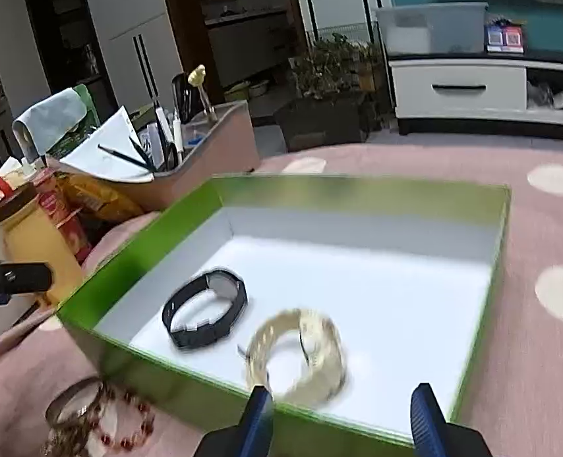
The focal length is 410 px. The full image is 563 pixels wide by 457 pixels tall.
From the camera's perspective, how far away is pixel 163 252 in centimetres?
35.7

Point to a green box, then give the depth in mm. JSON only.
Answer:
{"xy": [140, 366], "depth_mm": 211}

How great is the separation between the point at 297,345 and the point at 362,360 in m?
0.048

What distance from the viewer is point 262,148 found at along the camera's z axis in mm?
2191

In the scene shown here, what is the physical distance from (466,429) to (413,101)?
6.070ft

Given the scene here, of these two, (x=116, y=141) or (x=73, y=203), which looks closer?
(x=73, y=203)

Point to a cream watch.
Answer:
(299, 356)

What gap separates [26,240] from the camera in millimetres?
389

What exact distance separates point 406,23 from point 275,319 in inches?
67.65

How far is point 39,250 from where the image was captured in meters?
0.400

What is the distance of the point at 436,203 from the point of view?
0.287 metres

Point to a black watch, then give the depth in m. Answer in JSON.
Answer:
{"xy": [206, 308], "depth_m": 0.341}

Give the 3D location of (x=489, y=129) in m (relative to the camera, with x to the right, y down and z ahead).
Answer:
(0.923, -0.487, 1.649)

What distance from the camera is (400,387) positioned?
0.717 ft

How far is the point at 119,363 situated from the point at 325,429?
15.3 cm

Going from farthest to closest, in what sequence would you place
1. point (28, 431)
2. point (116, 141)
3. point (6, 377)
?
point (116, 141)
point (6, 377)
point (28, 431)

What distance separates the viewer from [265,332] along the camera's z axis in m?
0.266

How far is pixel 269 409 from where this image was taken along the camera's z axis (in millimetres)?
108

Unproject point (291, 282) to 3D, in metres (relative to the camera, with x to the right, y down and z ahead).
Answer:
(0.008, 0.045, 0.341)

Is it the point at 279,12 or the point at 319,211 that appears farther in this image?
the point at 279,12
